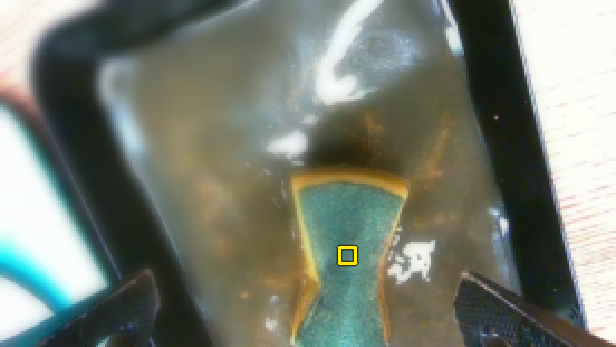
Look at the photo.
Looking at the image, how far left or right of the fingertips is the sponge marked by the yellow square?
2.0cm to the right.
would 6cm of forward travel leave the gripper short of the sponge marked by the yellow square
No.
